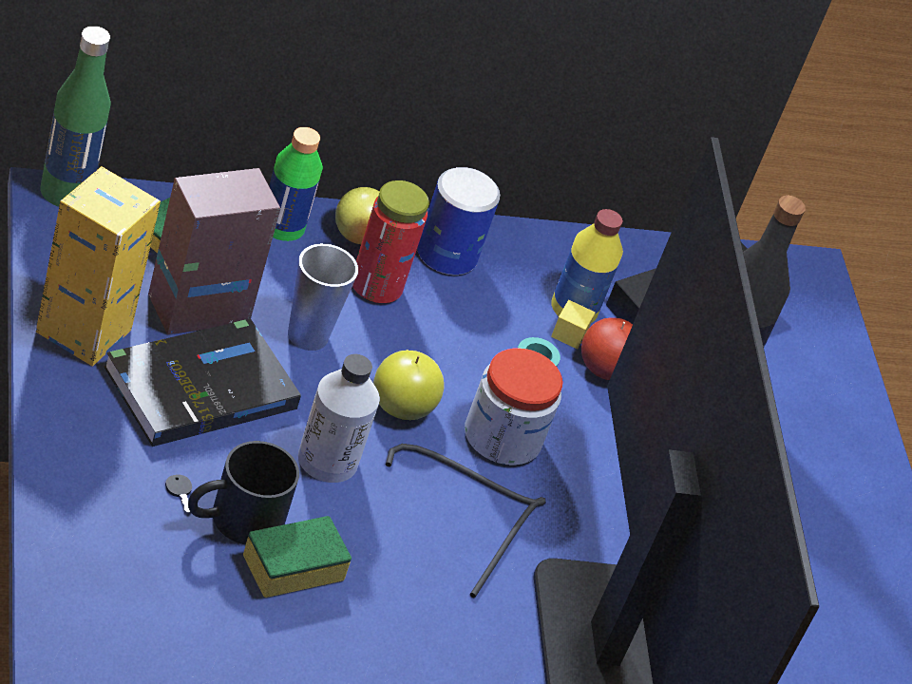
What's the straight distance from the surface at <652, 332> over to the can at <458, 220> (m)? Just the number.
Answer:
0.36
Could you tell me how far apart the surface at <332, 35> and the bottle at <591, 264> really are (m)? Just the number.
Answer:
0.56
What's the z-distance of the can at <458, 220> from the camera (m)? Just the number.
Answer:
2.93
From the camera's point of view, is the surface at <332, 35> or the surface at <652, 332> farther away?
Answer:
surface at <332, 35>
How far away from the viewer does the bottle at <591, 264> sit (m)? Just the number.
Answer:
2.92
Say the depth of the jar at <390, 241>. Give it in m. Just the number.
Answer:
2.85
Please identify which of the surface at <746, 243> and the surface at <621, 421> is nearest the camera.
Answer:
surface at <621, 421>
how far the surface at <192, 341> from the jar at <390, 241>
Give it in m. Just the number.
Answer:
0.25
